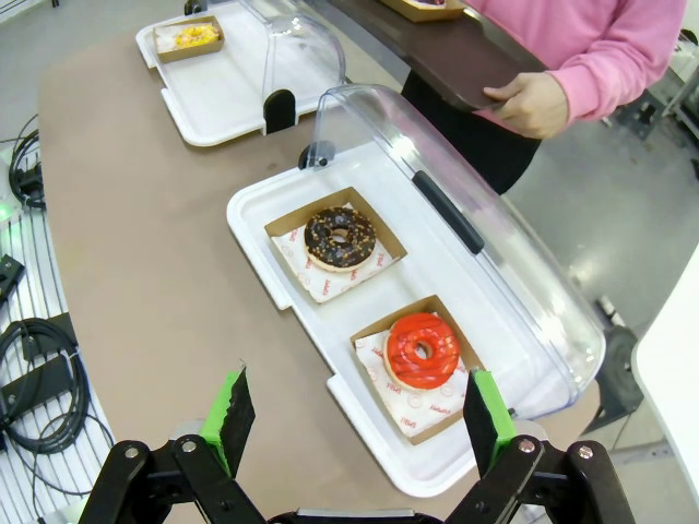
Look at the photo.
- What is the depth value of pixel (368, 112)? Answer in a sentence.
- The scene depth at pixel (368, 112) is 407 mm.
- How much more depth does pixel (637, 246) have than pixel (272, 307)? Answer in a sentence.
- The offset in depth of pixel (637, 246) relative to pixel (272, 307) is 1463 mm.
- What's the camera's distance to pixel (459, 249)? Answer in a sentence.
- The scene depth at pixel (459, 249) is 563 mm.
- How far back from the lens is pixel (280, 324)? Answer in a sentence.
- The z-distance from the camera to pixel (280, 324) is 474 mm.
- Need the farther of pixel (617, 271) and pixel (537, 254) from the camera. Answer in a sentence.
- Of pixel (617, 271) and pixel (537, 254), the camera is farther from pixel (617, 271).
